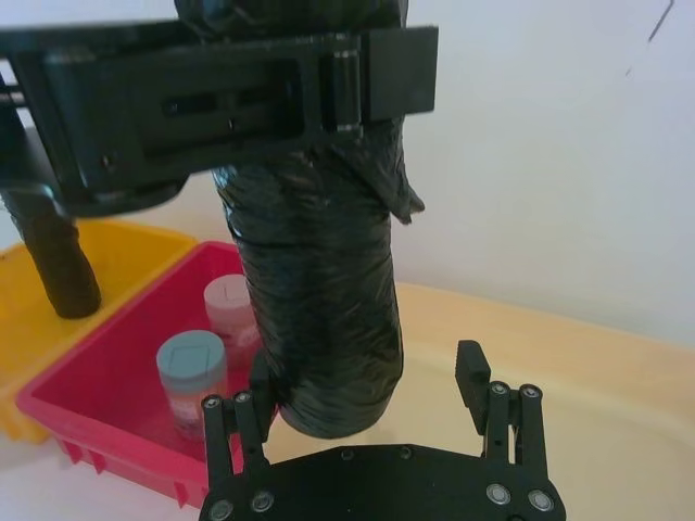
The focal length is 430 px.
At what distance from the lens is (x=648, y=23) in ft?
0.99

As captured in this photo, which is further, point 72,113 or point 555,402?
point 555,402

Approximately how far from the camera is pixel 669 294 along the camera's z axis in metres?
0.40

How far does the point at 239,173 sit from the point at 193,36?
0.03m

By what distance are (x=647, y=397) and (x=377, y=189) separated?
40.6 centimetres

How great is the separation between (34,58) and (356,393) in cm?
12.0

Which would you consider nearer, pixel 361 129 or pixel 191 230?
pixel 361 129

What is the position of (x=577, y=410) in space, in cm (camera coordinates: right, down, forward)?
(21.0, 13.9, 39.0)

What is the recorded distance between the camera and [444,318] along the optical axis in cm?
42.3

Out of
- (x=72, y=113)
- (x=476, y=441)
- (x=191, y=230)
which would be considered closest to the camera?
(x=72, y=113)

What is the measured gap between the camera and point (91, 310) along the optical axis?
456mm

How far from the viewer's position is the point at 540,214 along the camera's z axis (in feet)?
1.33

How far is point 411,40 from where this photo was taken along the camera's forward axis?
10.4cm

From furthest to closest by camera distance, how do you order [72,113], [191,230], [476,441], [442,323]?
[191,230], [442,323], [476,441], [72,113]

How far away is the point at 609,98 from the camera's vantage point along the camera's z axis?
33.4cm

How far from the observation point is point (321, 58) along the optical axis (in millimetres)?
90

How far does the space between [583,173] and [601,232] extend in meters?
0.06

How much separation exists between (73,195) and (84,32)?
0.087 feet

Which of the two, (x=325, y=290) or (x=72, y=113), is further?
(x=325, y=290)

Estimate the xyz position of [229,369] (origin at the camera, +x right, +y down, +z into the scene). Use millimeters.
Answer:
(-113, 103, 402)

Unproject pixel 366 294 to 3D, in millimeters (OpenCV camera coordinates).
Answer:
(5, 10, 125)

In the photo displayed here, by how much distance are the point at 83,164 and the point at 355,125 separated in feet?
0.18

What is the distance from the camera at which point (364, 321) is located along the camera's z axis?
13.0cm
